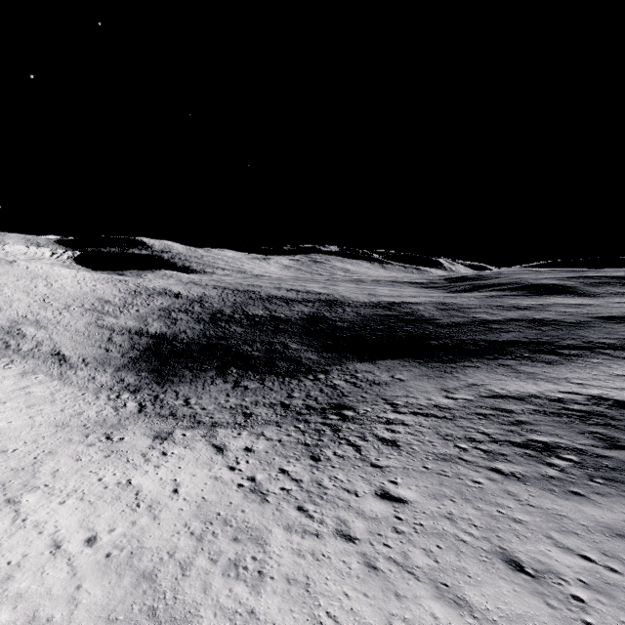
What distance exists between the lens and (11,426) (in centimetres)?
2486

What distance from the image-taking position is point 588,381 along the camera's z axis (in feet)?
84.3

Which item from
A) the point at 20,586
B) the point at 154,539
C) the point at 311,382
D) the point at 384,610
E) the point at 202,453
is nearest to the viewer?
the point at 384,610

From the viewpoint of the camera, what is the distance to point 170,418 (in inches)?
1122

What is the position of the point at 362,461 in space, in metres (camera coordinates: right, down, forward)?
(2.70, 8.00, 16.80)

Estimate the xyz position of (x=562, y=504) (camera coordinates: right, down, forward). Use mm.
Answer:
(9344, 7186, 11703)

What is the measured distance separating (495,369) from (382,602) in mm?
29374

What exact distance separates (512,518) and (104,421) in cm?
3127

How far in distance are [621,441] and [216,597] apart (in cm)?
2009

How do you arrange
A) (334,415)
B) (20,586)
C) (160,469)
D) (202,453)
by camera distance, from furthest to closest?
(334,415) → (202,453) → (160,469) → (20,586)

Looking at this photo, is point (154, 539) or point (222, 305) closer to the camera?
point (154, 539)

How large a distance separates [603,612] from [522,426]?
13225mm

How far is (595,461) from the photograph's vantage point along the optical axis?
47.8 feet

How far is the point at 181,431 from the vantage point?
24781 millimetres

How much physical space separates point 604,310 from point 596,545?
61.6 metres

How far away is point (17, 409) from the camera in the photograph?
28.4m

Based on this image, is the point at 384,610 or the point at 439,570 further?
the point at 439,570

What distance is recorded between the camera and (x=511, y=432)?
1858 cm

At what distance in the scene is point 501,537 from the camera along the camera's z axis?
402 inches

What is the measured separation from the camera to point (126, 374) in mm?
43594

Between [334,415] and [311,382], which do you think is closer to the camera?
[334,415]

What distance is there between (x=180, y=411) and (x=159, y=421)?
2680 mm

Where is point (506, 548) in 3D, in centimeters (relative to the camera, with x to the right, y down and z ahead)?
(603, 734, 973)
